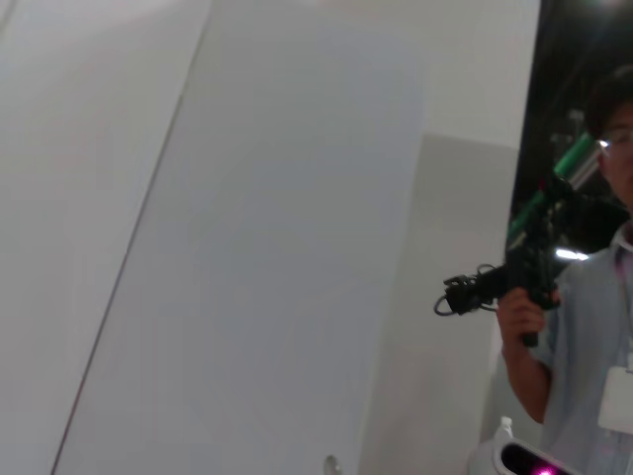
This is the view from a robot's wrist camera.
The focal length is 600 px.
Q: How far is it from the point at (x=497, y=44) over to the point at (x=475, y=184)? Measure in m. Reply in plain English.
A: approx 0.64 m
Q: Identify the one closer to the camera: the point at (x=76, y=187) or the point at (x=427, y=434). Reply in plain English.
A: The point at (x=76, y=187) is nearer the lens.
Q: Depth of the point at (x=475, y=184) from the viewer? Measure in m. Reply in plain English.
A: About 1.99 m.
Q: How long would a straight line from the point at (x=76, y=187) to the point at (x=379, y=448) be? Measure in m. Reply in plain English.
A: The distance is about 1.27 m.
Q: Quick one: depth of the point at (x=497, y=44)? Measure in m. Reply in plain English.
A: The depth is 2.27 m.
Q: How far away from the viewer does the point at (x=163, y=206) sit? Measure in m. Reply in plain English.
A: Somewhere near 0.88 m.
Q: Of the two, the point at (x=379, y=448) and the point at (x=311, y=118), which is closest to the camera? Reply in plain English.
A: Going with the point at (x=311, y=118).
